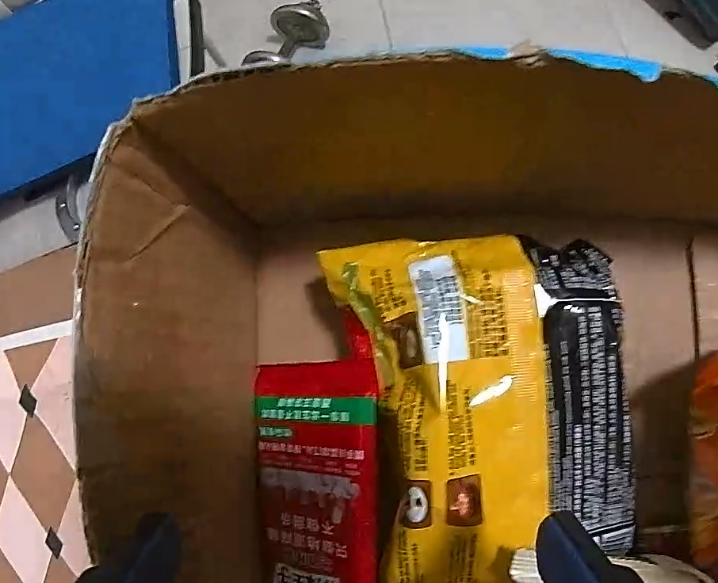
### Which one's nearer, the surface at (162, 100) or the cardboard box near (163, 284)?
The surface at (162, 100), it seems.

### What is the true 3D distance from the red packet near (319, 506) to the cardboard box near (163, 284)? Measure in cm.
The distance is about 8.9 centimetres.

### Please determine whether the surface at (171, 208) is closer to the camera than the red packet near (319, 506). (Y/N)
Y

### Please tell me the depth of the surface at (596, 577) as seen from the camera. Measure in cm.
Close to 7.1 centimetres.

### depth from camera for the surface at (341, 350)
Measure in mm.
Approximately 182 millimetres.

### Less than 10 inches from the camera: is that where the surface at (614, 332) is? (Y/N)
Y

